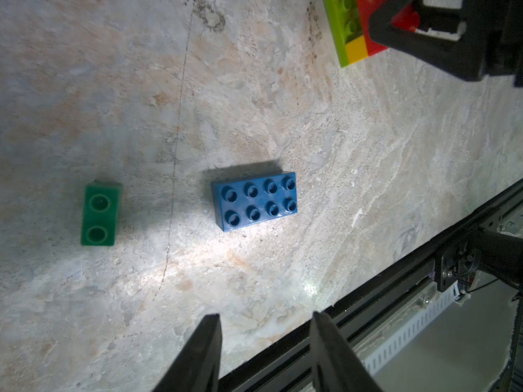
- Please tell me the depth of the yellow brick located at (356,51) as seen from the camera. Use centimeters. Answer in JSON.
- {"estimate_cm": 17.9}
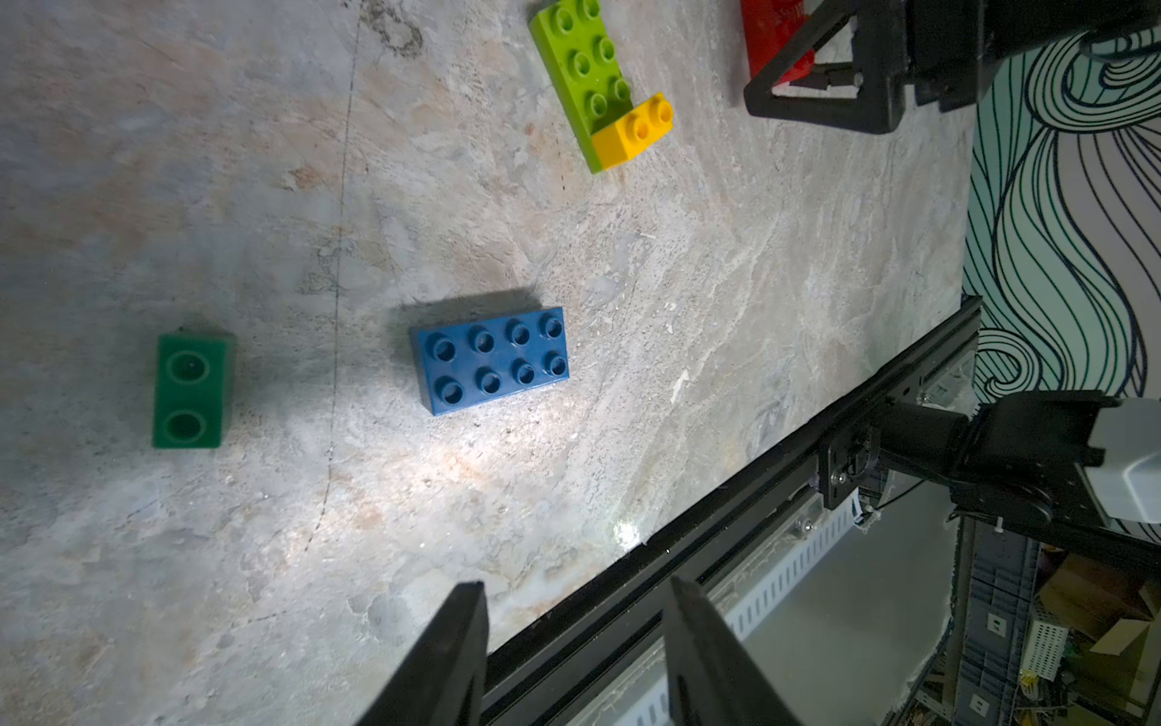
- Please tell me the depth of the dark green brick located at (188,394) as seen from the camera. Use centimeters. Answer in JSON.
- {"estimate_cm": 11.8}
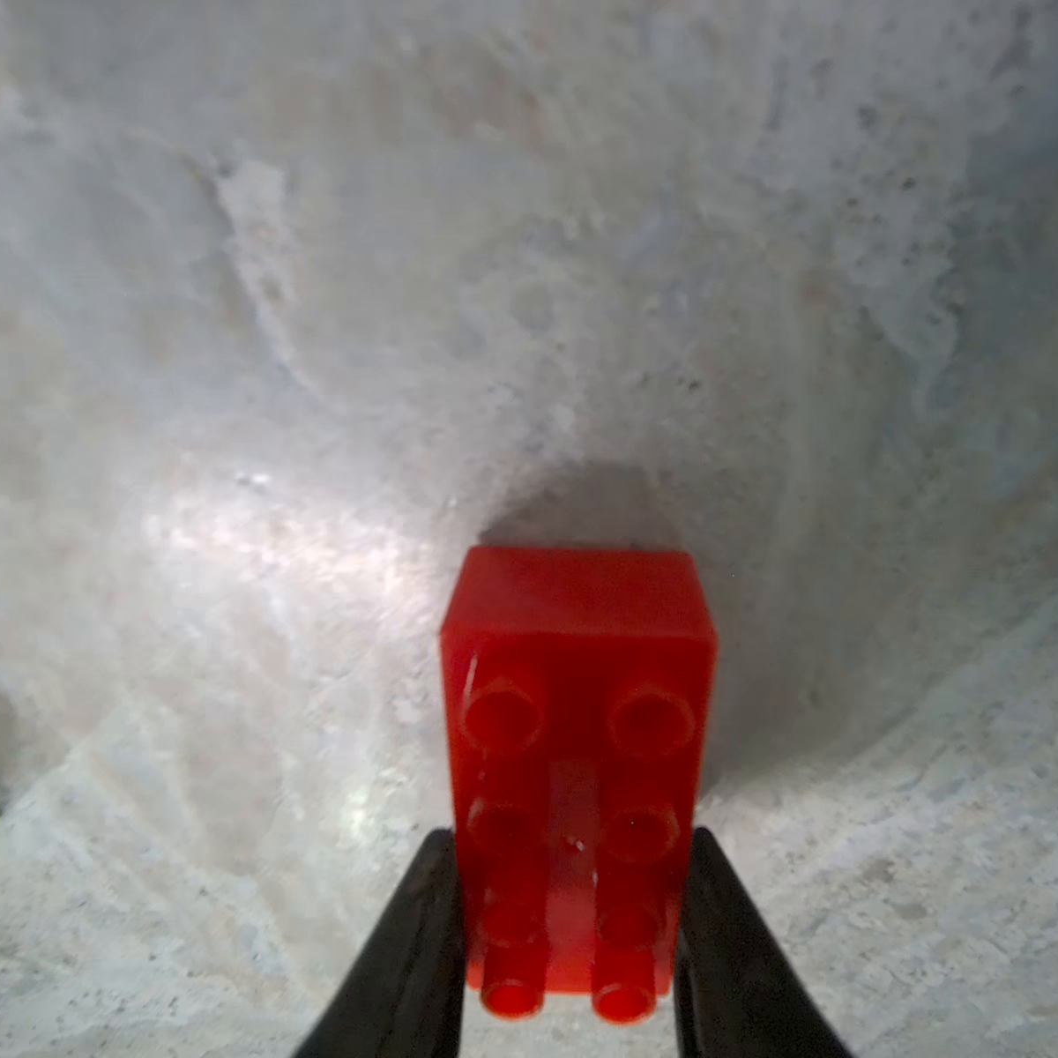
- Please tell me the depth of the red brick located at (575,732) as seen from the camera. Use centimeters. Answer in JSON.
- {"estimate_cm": 7.2}
